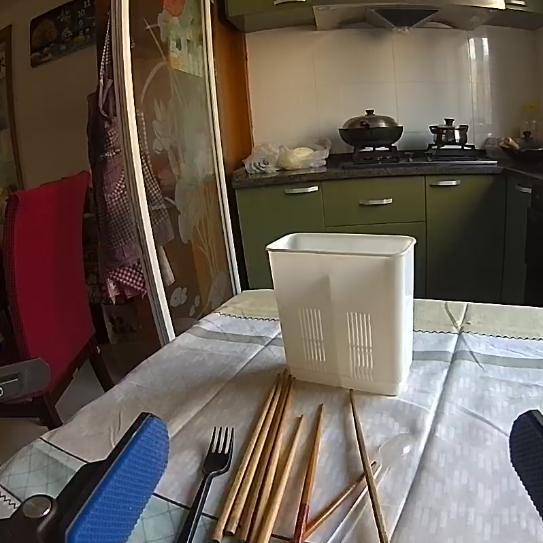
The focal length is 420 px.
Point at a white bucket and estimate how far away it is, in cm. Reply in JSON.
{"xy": [342, 288], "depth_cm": 39.9}
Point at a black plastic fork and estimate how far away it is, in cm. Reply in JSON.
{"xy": [218, 461], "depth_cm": 35.4}
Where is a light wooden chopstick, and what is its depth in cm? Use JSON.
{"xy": [372, 488], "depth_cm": 30.9}
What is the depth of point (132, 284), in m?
1.412
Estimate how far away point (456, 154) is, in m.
1.970
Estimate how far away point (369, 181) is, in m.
1.827
